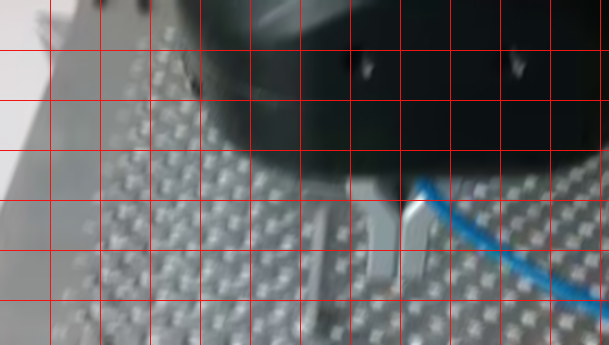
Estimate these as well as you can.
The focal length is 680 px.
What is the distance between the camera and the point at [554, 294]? 0.355 m
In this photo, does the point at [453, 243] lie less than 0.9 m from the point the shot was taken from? yes
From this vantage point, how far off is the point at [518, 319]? 0.349 m
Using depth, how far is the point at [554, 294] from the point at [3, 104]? 0.345 m
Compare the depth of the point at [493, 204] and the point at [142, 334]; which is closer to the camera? the point at [142, 334]
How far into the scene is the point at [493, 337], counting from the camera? 0.340 m
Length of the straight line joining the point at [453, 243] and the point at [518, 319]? 0.054 m
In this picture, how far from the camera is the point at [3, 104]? 0.436 m
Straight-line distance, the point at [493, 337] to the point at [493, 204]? 0.083 m
